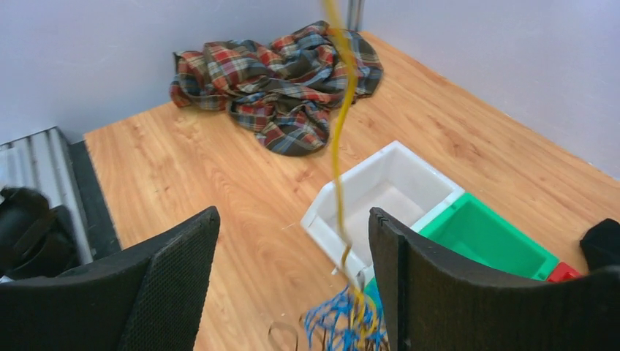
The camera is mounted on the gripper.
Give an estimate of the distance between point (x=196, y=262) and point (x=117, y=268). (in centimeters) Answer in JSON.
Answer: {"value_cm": 4.3}
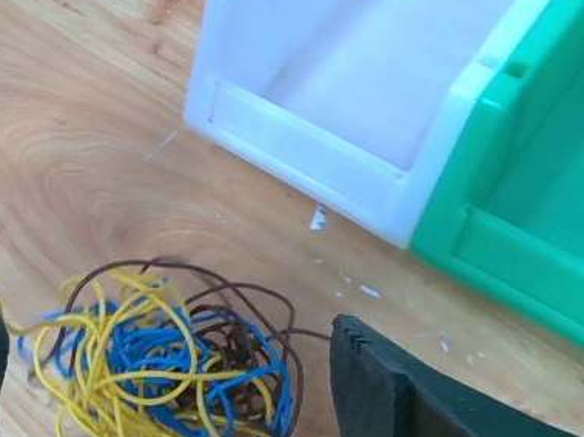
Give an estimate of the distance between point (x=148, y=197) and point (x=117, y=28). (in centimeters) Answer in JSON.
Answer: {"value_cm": 11.9}
